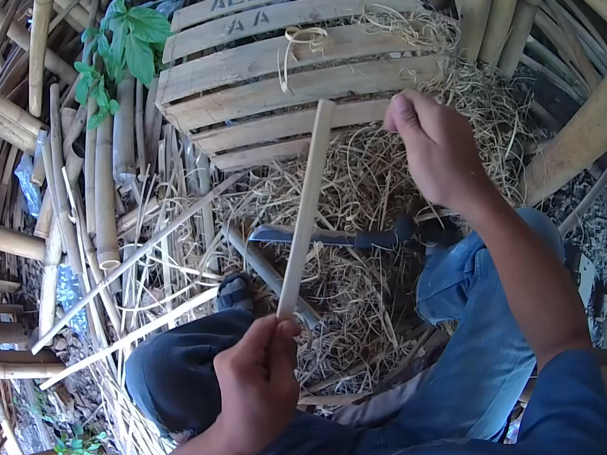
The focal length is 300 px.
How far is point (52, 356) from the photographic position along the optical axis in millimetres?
847

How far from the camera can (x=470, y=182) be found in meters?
0.22

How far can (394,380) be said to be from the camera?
50.0cm

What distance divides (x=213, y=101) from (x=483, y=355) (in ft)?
2.04

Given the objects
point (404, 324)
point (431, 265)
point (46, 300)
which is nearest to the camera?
point (431, 265)

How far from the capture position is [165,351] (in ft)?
1.01

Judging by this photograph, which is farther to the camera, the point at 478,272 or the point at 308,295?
the point at 308,295

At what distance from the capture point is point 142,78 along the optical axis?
2.875 ft

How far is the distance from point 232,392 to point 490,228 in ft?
0.84

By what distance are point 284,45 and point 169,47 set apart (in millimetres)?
282

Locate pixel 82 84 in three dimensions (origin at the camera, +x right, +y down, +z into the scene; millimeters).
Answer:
(-853, -567, 821)

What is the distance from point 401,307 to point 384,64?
565mm

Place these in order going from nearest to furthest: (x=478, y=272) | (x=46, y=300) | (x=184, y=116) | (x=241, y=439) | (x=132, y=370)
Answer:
(x=241, y=439) < (x=132, y=370) < (x=478, y=272) < (x=184, y=116) < (x=46, y=300)

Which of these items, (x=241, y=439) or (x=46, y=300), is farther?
(x=46, y=300)

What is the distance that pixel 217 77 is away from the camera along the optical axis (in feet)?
1.62

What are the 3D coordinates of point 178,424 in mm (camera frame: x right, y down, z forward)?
(-137, 232, 267)

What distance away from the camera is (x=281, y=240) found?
2.430 feet

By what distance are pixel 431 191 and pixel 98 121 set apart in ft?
3.65

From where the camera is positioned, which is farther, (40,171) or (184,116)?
(40,171)

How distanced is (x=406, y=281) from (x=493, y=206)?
1.738ft

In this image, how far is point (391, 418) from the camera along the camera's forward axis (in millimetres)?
439

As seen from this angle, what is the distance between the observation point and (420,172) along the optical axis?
224 millimetres

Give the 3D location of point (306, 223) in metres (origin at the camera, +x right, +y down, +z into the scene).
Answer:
(0.003, -0.003, 0.237)
